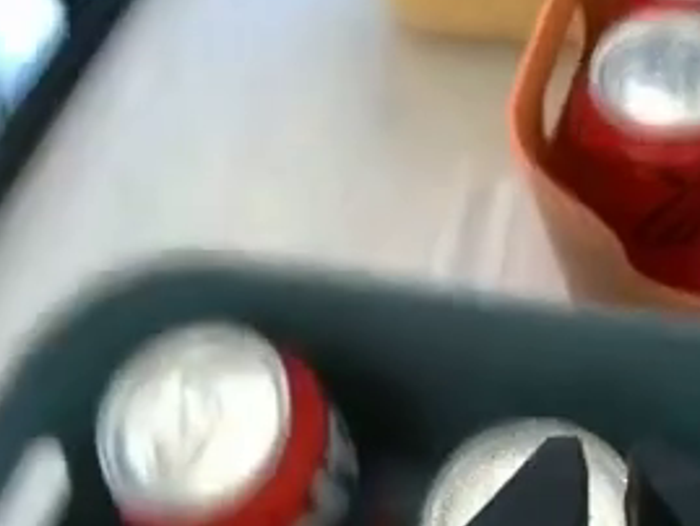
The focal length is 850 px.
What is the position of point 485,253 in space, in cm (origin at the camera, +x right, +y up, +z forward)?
(6.6, 0.4, 40.4)

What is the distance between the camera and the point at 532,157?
28.1 cm

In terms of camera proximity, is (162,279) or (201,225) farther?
(201,225)

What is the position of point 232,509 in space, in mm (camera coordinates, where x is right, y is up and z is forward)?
(-30, -65, 227)

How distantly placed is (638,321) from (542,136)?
9.2 centimetres

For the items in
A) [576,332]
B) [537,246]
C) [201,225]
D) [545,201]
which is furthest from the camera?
[201,225]

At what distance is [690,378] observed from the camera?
0.765ft

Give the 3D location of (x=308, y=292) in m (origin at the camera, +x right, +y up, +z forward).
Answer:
(-0.012, -0.010, 0.270)

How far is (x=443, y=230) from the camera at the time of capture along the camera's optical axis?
16.49 inches

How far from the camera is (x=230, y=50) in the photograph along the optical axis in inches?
21.08

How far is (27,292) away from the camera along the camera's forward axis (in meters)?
0.458

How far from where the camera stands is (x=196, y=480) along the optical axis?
228mm

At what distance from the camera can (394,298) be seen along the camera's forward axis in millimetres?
259

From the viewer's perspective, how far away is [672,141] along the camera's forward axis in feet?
0.859

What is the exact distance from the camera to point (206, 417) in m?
0.238

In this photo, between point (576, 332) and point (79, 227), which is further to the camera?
point (79, 227)

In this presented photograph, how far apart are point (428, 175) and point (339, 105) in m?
0.076

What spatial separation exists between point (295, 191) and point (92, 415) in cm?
19.4

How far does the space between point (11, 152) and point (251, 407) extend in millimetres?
333

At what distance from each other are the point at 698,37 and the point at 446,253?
6.54 inches

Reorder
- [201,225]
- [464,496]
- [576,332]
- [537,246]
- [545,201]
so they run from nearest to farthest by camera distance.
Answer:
1. [464,496]
2. [576,332]
3. [545,201]
4. [537,246]
5. [201,225]

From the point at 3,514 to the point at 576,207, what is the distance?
0.649ft

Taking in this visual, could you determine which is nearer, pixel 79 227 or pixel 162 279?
pixel 162 279
